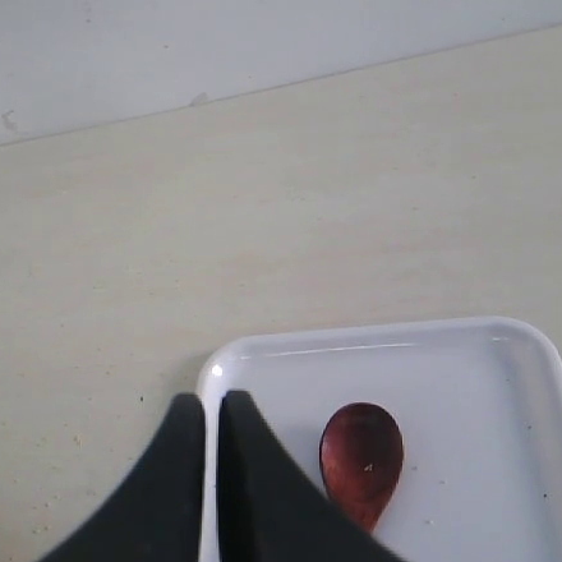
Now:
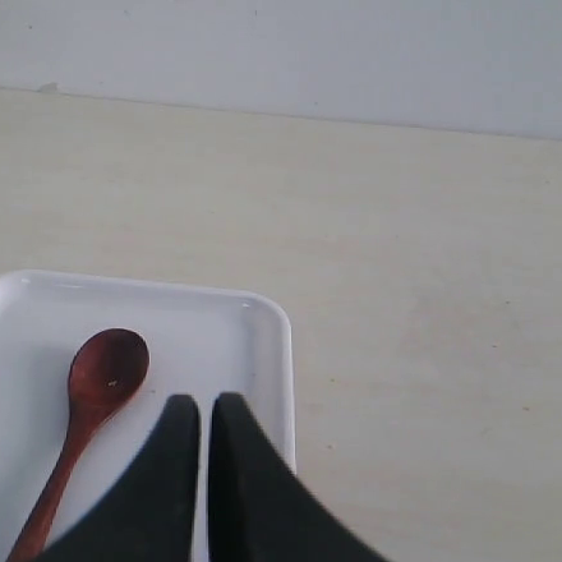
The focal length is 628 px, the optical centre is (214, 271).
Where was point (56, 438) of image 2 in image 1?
hidden
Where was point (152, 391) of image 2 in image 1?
[414, 468]
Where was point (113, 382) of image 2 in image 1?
[368, 466]
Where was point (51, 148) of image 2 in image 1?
[222, 173]
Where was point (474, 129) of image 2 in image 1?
out of view
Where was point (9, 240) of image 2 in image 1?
[213, 299]
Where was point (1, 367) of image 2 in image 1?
hidden
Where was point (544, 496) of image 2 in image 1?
out of view
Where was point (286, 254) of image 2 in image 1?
[524, 247]
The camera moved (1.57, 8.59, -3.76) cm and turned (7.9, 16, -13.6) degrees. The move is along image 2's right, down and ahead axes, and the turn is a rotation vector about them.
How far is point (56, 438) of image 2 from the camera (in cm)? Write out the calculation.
Same point in image 1: hidden, so can't triangulate
Estimated depth: about 31.8 cm
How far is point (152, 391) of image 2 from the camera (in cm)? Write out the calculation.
Same point in image 1: (414, 468)
Lens distortion: small
Corrected for the turn = (414, 468) rotated by (-7.9, -16, 13.6) degrees = (177, 580)
Parallax in y = 580 - 391 = 189 px
Pixels from centre = 580 - 271 = 309 px
Depth = (focal length * move down - pixels from centre * move ahead) / parallax = (628 * 8.59 - 309 * (-3.76)) / 189 = (5394.52 - (-1161.84)) / 189 = 6556.36 / 189 = 34.7 cm
